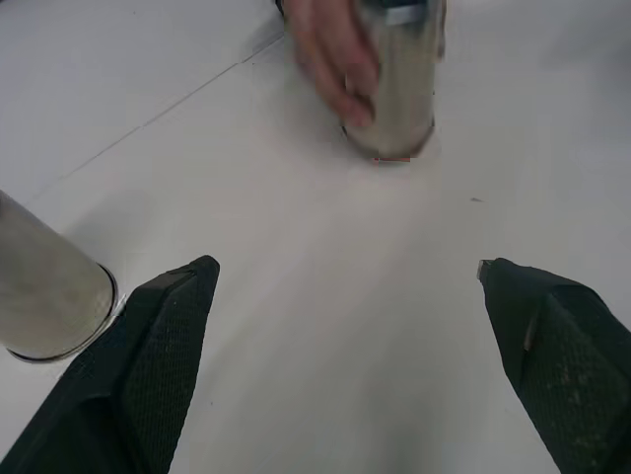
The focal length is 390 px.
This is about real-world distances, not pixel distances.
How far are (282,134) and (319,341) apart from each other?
15.8 cm

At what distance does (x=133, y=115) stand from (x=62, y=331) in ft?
0.619

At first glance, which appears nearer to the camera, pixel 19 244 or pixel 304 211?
pixel 19 244

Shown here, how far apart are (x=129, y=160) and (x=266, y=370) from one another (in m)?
0.192

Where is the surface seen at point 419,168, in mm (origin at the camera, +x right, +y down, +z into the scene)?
(69, -46, 257)

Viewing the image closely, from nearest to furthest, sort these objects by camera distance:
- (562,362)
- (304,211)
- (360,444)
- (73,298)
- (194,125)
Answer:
(562,362), (360,444), (73,298), (304,211), (194,125)

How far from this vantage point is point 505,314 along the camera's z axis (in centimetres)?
8.6

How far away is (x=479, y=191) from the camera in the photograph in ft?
0.796

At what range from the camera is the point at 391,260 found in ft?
0.722

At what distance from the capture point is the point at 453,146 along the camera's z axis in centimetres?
26.5

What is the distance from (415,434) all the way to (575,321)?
0.117 metres

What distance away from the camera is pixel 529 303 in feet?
0.249

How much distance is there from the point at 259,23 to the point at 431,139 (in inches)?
8.71

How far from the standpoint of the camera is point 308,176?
0.262 meters

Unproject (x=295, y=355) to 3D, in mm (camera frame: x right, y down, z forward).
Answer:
(-10, 58, 193)

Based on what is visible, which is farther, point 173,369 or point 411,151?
point 411,151

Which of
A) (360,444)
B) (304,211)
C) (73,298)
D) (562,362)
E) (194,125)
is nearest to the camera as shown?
(562,362)

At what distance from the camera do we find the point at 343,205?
24.6cm

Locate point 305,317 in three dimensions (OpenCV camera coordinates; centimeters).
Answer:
(-0.5, 4.2, 20.5)

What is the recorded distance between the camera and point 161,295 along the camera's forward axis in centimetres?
7.3

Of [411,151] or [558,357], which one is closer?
[558,357]

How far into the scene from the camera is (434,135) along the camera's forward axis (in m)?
0.272

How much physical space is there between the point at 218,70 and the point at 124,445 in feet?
1.108
